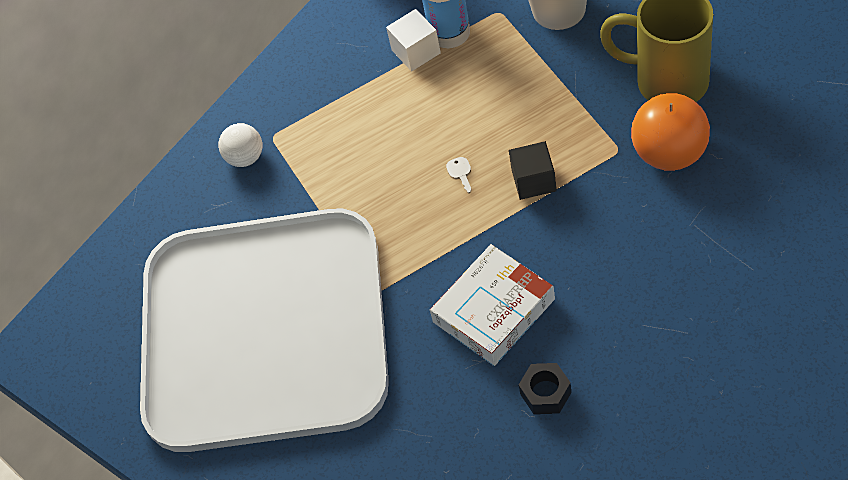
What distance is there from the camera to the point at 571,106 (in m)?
1.359

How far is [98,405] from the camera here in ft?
4.124

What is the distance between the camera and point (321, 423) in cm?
120.1

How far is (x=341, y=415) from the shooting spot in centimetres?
121.4

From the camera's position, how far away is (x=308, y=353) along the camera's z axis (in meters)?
1.251

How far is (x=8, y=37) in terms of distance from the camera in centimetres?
153.8

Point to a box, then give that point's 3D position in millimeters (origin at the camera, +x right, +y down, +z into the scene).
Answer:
(492,304), at (61, 57, 1227)

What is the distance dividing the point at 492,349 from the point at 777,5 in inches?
18.94

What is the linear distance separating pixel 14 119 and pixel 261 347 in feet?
1.742

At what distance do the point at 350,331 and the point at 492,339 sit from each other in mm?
135

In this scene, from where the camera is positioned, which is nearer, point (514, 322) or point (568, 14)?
point (514, 322)

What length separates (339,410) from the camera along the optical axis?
1217mm

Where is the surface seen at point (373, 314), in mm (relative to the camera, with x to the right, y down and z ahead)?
(-46, 68, 1263)

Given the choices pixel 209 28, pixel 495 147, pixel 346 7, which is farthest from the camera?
pixel 209 28

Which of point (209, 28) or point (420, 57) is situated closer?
point (420, 57)

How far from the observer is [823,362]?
3.878 feet

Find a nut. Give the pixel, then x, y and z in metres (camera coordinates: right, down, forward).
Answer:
(539, 376), at (0.100, 0.118, 1.199)

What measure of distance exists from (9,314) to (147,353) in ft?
1.856

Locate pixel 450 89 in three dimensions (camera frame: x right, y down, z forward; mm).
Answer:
(27, -151, 1391)
